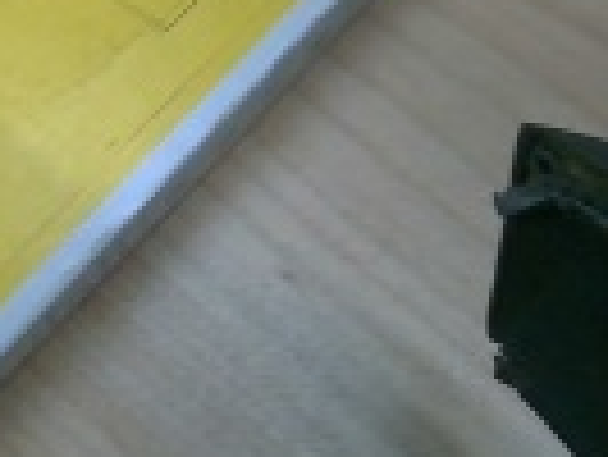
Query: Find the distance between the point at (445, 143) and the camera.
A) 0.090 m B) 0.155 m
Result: B)
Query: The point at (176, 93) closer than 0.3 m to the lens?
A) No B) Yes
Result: B)
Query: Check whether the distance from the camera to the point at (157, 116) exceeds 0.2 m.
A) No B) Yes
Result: A)
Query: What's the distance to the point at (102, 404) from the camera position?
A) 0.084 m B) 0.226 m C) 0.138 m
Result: C)
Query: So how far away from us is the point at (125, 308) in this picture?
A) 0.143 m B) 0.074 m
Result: A)
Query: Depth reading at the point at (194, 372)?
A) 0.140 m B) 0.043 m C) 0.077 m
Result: A)
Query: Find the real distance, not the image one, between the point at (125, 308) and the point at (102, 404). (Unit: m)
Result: 0.014 m
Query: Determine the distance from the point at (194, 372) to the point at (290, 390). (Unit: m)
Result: 0.013 m
